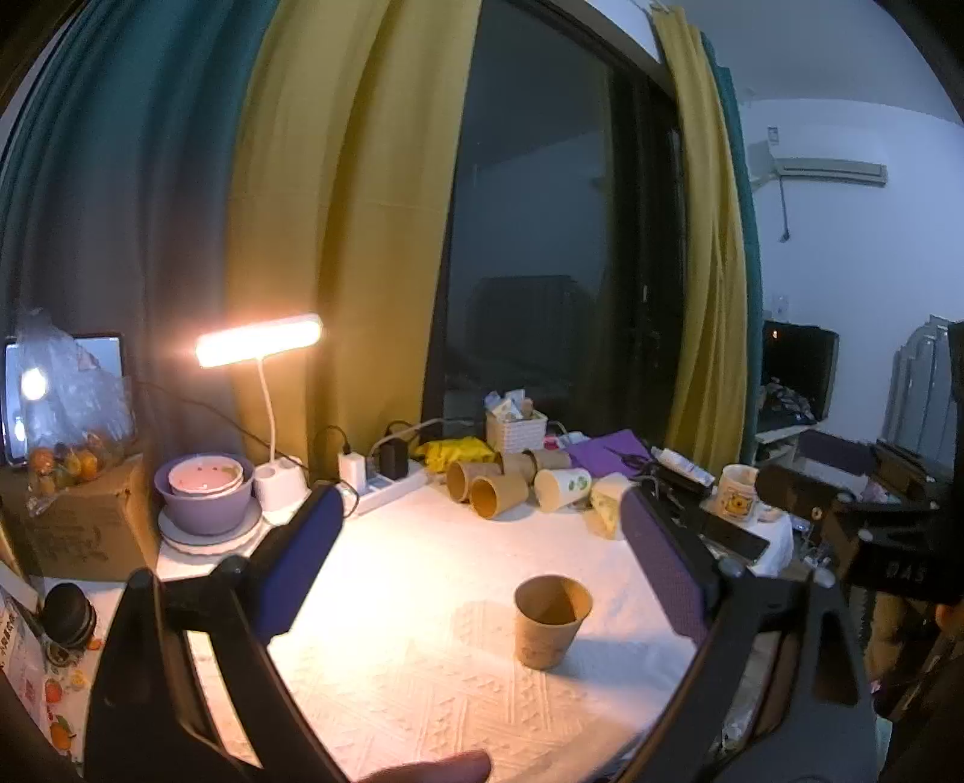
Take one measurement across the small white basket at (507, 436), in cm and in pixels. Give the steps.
Actual size ≈ 11.8 cm
Edge pixels: (486, 433), (545, 431)
Size in pixels = √((545 − 486)² + (433 − 431)²) = 59 px
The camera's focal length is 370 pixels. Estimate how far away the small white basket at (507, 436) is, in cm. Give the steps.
Depth = focal length × actual size ÷ size in pixels = 370 × 11.8 ÷ 59 = 74.0 cm
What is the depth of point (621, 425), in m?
1.264
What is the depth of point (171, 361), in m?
0.414
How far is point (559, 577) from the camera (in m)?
0.320
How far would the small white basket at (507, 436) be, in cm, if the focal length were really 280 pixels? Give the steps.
Depth = focal length × actual size ÷ size in pixels = 280 × 11.8 ÷ 59 = 56.0 cm
